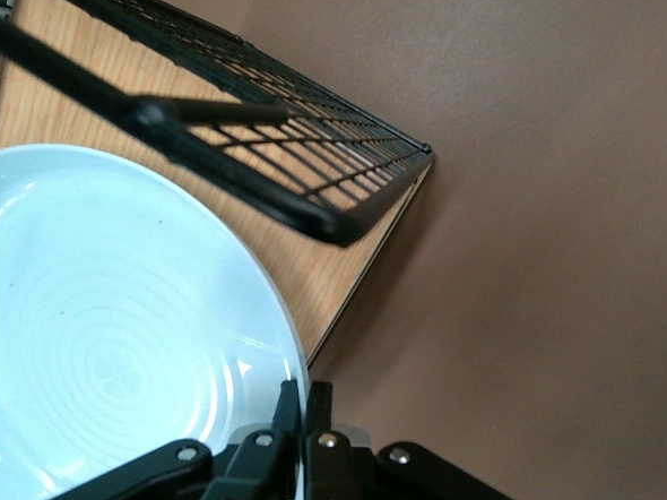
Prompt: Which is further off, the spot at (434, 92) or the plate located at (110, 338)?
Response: The spot at (434, 92)

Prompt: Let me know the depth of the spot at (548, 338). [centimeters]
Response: 30 cm

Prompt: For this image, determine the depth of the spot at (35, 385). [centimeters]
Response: 20 cm

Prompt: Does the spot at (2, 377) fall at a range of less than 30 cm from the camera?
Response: Yep

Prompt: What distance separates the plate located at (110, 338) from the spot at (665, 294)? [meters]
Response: 0.31 m

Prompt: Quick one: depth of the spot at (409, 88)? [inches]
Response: 11 in

